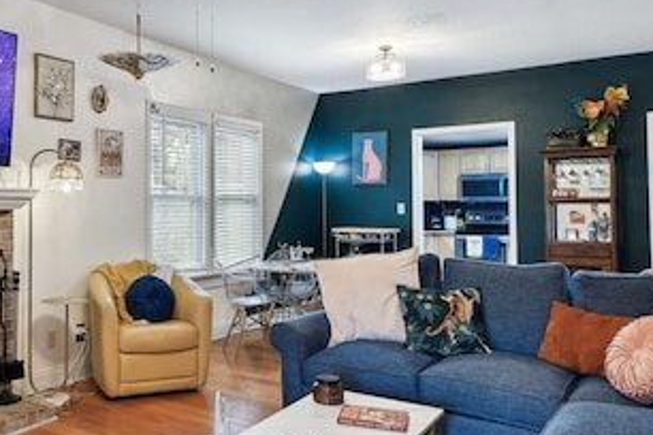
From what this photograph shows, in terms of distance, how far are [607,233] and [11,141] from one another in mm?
5253

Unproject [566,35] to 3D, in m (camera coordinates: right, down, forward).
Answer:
(1.83, -1.46, 5.47)

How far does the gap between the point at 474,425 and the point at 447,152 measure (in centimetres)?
677

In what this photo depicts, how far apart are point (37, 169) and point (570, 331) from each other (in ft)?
10.6

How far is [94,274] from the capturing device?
402 cm

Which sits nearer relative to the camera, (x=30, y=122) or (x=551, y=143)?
(x=30, y=122)

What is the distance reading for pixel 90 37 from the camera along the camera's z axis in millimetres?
4252

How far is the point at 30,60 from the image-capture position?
3.78 m

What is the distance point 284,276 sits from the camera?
596 centimetres

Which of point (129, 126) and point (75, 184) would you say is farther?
point (129, 126)

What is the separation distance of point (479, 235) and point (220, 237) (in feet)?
13.8

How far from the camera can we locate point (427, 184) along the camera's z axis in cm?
918

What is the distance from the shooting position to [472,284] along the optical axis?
3.58 m

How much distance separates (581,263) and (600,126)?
49.5 inches

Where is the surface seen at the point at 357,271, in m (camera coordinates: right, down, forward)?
(0.14, 0.31, 3.60)

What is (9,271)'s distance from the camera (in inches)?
137

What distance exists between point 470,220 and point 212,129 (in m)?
4.72

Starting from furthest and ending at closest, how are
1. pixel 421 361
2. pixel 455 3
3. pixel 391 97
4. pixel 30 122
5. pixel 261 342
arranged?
1. pixel 391 97
2. pixel 261 342
3. pixel 455 3
4. pixel 30 122
5. pixel 421 361

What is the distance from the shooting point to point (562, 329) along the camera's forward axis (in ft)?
10.6

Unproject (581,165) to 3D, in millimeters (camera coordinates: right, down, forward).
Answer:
(2261, -486, 6380)

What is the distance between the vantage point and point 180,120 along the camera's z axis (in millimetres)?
5257

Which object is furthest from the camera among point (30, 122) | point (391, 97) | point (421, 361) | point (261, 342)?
point (391, 97)

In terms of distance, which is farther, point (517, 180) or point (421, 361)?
point (517, 180)
